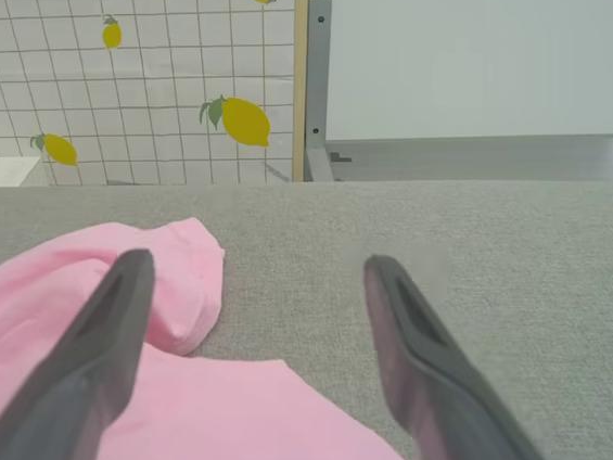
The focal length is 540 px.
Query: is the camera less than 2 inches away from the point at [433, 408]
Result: no
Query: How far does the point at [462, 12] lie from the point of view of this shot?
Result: 38.9 inches
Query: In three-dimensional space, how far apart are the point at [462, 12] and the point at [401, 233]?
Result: 30.1 inches
